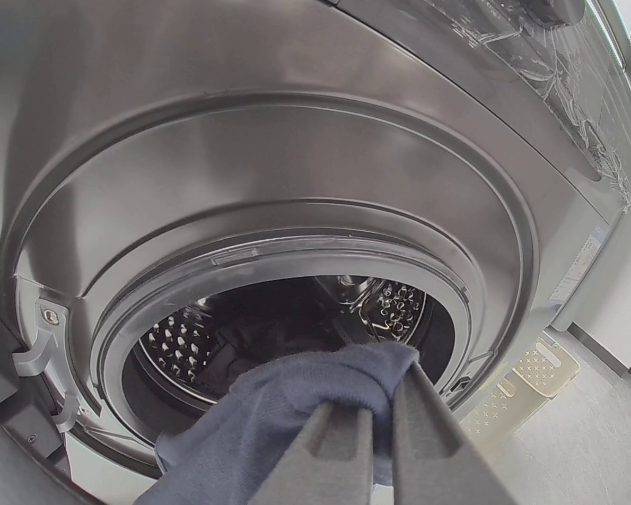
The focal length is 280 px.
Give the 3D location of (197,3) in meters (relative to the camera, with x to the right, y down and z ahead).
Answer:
(-0.047, -0.084, 0.073)

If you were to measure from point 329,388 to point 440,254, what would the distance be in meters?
0.13

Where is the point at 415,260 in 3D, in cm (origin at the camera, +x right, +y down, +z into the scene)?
(6.0, 0.6, 16.1)

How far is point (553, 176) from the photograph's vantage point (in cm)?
14.4

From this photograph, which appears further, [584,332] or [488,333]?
[584,332]

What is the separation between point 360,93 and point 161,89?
8.0 cm

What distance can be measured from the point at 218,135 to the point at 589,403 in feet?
6.19

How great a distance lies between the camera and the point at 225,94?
0.312 ft

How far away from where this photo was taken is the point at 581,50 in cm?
9.0

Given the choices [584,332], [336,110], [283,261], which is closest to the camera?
[336,110]

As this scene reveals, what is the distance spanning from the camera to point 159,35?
7.7 centimetres

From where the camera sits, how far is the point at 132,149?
0.337 feet

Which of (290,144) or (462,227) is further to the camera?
(462,227)

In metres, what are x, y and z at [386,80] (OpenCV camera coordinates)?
(0.027, -0.072, 0.098)

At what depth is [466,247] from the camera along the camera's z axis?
0.17m

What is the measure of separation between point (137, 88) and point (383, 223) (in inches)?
5.23

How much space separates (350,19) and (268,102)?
4.6 cm

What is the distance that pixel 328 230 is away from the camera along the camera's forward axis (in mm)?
143

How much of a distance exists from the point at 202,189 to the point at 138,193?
0.03 m

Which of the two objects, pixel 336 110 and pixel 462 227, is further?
pixel 462 227

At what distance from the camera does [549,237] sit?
182 mm

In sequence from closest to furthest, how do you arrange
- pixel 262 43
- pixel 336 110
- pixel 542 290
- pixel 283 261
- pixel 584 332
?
1. pixel 262 43
2. pixel 336 110
3. pixel 283 261
4. pixel 542 290
5. pixel 584 332

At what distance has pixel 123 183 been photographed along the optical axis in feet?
0.36
